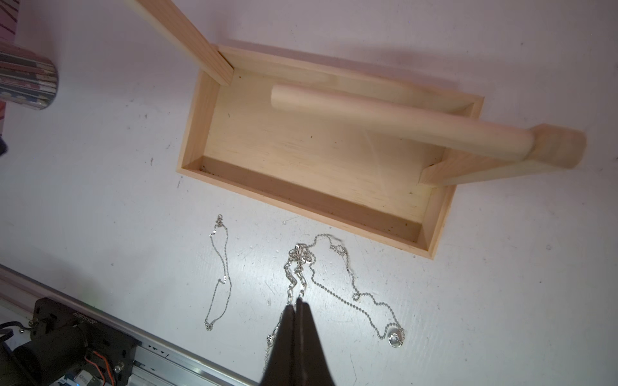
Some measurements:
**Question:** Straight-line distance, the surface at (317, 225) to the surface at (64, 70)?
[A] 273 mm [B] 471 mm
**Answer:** [B] 471 mm

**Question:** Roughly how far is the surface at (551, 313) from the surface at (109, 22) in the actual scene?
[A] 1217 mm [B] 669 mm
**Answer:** [B] 669 mm

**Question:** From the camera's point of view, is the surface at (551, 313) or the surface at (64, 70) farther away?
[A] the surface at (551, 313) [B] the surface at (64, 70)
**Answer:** [B] the surface at (64, 70)

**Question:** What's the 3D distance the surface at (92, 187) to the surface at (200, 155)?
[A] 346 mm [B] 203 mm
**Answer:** [B] 203 mm

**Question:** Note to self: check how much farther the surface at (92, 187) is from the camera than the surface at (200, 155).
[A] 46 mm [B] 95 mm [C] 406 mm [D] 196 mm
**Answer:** [A] 46 mm

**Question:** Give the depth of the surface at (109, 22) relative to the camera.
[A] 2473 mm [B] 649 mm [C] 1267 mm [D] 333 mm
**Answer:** [D] 333 mm

